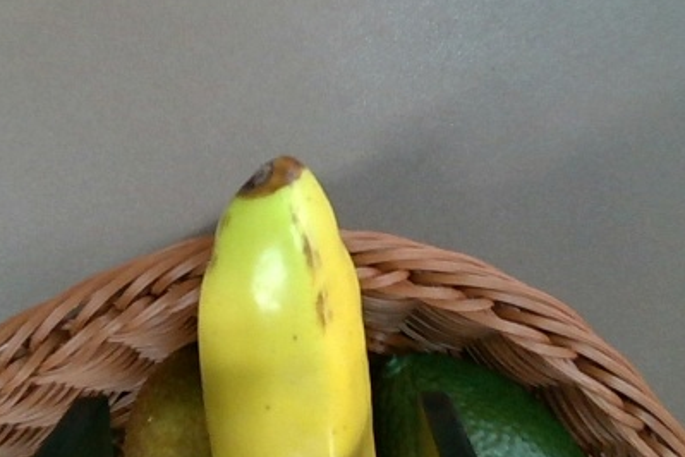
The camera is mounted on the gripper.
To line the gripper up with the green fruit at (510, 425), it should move 0.068 m right and 0.012 m down.
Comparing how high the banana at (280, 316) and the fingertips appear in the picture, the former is higher.
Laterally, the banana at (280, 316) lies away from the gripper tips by 0.005 m right.
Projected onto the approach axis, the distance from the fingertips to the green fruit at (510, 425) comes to 0.017 m.
